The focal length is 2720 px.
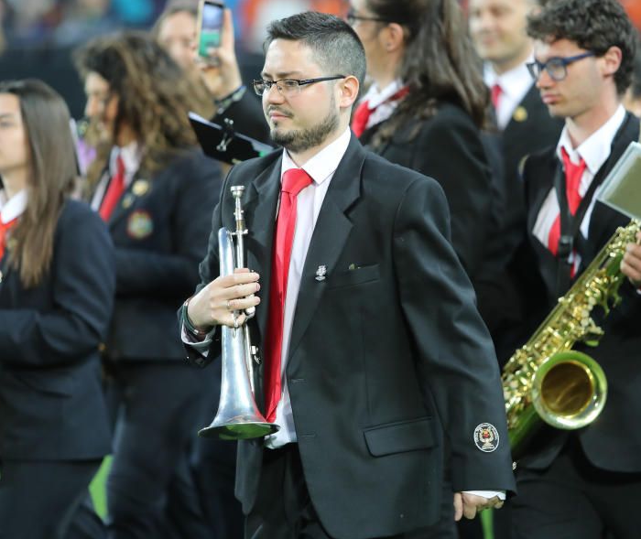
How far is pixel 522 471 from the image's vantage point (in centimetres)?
923

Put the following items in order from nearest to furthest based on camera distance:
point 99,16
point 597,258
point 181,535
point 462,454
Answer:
point 462,454 < point 597,258 < point 181,535 < point 99,16

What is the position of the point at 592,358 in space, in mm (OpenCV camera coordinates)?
(903, 295, 9034)

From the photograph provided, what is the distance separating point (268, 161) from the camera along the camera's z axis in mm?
8142

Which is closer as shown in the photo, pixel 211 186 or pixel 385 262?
pixel 385 262

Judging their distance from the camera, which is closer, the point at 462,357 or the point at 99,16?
the point at 462,357

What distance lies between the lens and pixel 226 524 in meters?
12.4

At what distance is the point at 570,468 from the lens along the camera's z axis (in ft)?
30.0

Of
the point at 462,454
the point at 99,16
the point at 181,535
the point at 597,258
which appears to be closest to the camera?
the point at 462,454

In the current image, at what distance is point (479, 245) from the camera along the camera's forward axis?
10.1 m

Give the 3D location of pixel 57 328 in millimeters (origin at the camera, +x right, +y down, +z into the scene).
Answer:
(-937, 212, 9685)

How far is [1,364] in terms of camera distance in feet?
32.5

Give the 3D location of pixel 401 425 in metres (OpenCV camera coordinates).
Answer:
(0.22, 0.42, 7.40)

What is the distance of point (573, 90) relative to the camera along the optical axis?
9.21 m

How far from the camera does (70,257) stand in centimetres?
990

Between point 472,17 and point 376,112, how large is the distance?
3843 millimetres

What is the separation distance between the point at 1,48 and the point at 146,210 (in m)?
21.7

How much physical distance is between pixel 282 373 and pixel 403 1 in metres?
3.19

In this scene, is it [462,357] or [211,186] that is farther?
[211,186]

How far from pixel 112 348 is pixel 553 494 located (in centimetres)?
323

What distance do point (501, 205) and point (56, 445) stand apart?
206 centimetres

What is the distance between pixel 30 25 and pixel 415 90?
26575 millimetres

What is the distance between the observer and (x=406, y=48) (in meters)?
10.5
